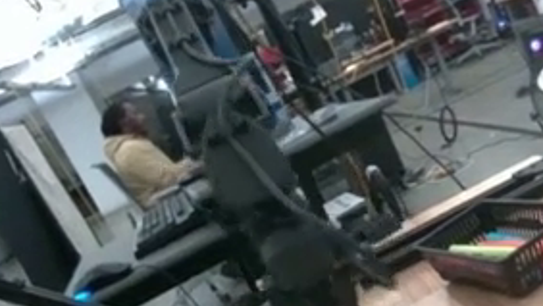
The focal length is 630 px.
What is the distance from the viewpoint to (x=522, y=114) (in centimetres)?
385.6

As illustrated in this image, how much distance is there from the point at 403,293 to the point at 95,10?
3.809m

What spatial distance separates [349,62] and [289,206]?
3826mm

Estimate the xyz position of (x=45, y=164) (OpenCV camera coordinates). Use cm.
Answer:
(-144.7, 8.9, 425.3)

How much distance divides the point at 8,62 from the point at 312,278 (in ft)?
13.382

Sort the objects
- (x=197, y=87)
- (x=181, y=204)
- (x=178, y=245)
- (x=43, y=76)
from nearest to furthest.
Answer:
(x=197, y=87) → (x=178, y=245) → (x=181, y=204) → (x=43, y=76)

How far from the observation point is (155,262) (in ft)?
3.924

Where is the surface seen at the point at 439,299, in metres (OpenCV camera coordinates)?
(0.182, 0.158, 0.649)

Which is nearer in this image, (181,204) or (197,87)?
(197,87)

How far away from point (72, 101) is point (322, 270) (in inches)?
156.33

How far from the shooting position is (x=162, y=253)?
1.229m

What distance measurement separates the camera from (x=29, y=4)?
4.143 m

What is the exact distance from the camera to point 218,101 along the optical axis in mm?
562

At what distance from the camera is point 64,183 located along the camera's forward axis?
4269 mm

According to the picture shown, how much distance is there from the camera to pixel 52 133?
4240 millimetres

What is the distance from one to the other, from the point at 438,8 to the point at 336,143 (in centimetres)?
323.3

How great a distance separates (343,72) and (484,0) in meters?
1.057

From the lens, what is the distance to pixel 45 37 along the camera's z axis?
4166mm

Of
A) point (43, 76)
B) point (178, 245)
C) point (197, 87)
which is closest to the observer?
point (197, 87)

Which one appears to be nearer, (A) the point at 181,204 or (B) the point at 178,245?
(B) the point at 178,245

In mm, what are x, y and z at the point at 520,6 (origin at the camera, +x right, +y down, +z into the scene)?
(1655, -970, 4091)

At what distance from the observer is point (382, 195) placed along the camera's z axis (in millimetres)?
1663
